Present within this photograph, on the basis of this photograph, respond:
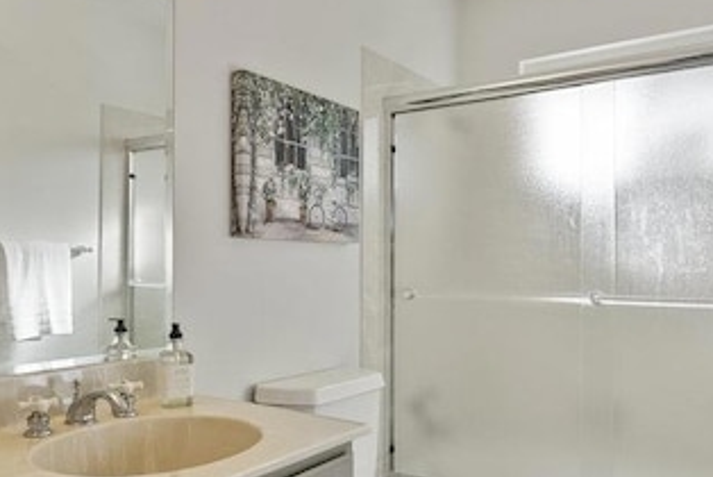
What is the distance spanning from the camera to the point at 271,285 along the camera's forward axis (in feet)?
6.59

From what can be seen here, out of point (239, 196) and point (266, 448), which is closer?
point (266, 448)

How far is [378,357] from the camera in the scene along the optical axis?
2581 mm

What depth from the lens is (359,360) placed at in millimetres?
2456

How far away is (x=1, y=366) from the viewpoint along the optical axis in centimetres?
130

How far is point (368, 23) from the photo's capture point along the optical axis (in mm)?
2560

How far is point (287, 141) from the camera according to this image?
2.07 metres

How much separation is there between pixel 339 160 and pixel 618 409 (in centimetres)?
134

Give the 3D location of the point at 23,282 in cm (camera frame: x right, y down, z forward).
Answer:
(-71, 10, 137)

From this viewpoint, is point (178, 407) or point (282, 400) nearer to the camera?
point (178, 407)

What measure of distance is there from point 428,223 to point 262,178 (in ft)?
3.17

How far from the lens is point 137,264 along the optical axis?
5.32 ft

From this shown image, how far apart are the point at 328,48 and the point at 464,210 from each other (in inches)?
33.4

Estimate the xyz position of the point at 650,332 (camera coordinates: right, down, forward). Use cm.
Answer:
(101, 34, 241)

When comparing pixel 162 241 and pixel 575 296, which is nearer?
pixel 162 241

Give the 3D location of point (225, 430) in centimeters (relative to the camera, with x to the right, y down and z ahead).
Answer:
(-29, 42, 142)

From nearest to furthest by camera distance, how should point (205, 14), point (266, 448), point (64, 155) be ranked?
point (266, 448) < point (64, 155) < point (205, 14)

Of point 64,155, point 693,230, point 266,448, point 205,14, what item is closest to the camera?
point 266,448

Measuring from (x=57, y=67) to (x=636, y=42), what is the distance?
2.34 meters

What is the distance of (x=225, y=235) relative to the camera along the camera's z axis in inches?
72.7

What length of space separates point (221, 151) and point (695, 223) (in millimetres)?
1568

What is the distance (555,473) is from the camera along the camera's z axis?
2487 mm

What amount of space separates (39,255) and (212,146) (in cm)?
58
